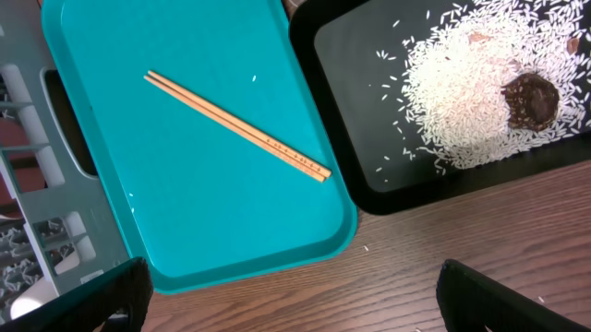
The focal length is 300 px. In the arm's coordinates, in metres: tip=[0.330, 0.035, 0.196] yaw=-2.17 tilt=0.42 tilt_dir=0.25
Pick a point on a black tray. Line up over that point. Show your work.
Black tray: pixel (364, 135)
Spot straight below the gripper: (362, 170)
Gap right in the picture ≈ 0.000 m
Gap up in the picture ≈ 0.033 m
Picture right, in the arm's axes = (cos(yaw), sin(yaw)) = (cos(-2.17), sin(-2.17)) = (-0.564, -0.826)
Picture up, in the arm's axes = (-sin(yaw), cos(yaw)) = (0.826, -0.564)
Move = gap right * picture right + gap up * picture up = 0.000 * (-0.564, -0.826) + 0.033 * (0.826, -0.564) = (0.027, -0.019) m
New position = tip + move = (0.330, 0.035) + (0.027, -0.019) = (0.357, 0.016) m
Length of the move = sqrt(0.027^2 + (-0.019)^2) = 0.033 m
Already lined up (within 0.02 m)? 0.033 >= 0.02, so no
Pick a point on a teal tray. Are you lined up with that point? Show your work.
Teal tray: pixel (226, 217)
Spot straight below the gripper: (362, 170)
Gap right in the picture ≈ -0.150 m
Gap up in the picture ≈ -0.064 m
Picture right, in the arm's axes = (cos(yaw), sin(yaw)) = (cos(-2.17), sin(-2.17)) = (-0.564, -0.826)
Picture up, in the arm's axes = (-sin(yaw), cos(yaw)) = (0.826, -0.564)
Move = gap right * picture right + gap up * picture up = -0.150 * (-0.564, -0.826) + (-0.064) * (0.826, -0.564) = (0.032, 0.160) m
New position = tip + move = (0.330, 0.035) + (0.032, 0.160) = (0.362, 0.195) m
Length of the move = sqrt(0.032^2 + 0.160^2) = 0.163 m
Lined up (within 0.02 m)? 0.163 >= 0.02, so no
